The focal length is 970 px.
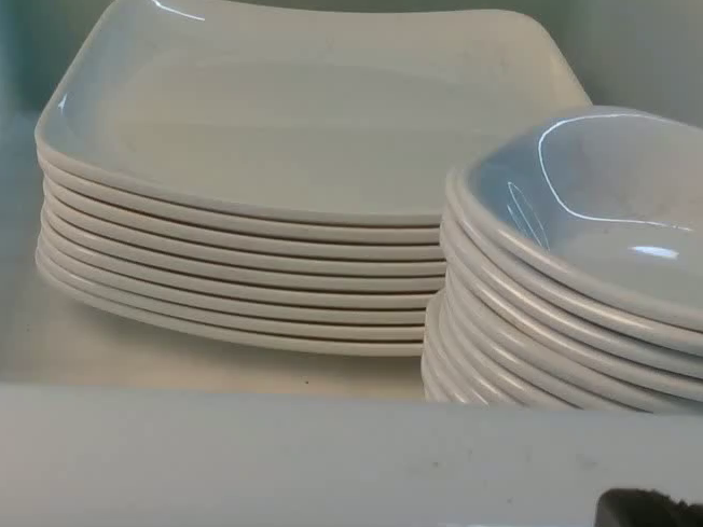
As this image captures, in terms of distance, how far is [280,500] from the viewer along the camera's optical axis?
0.449ft

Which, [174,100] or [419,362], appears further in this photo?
[174,100]

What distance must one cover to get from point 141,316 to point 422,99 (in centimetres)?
21.6

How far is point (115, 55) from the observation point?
51.0 centimetres

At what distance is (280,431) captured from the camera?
0.14 metres

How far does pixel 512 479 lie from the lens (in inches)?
5.51

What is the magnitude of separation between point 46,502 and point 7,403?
22 millimetres

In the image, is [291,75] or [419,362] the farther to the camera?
[291,75]

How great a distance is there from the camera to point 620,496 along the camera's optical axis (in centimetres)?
11.2

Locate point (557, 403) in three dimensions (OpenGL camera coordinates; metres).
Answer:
(0.051, -0.035, -0.244)

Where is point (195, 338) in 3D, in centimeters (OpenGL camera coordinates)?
(-6.5, -3.1, -40.2)

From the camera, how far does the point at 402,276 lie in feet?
1.18

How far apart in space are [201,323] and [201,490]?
0.782 feet

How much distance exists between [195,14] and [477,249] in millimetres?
346

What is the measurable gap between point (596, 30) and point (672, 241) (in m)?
0.28

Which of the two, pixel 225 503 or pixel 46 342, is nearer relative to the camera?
pixel 225 503

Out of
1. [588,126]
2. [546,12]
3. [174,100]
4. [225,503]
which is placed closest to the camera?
[225,503]

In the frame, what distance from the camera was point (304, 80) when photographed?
531 mm

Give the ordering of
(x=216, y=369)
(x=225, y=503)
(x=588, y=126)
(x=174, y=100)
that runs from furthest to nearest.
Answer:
(x=174, y=100), (x=216, y=369), (x=588, y=126), (x=225, y=503)

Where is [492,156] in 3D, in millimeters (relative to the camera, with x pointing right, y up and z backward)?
(43, 33, -304)

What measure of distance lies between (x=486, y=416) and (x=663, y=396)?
3.52 inches

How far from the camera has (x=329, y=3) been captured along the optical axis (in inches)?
22.80

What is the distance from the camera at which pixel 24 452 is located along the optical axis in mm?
151
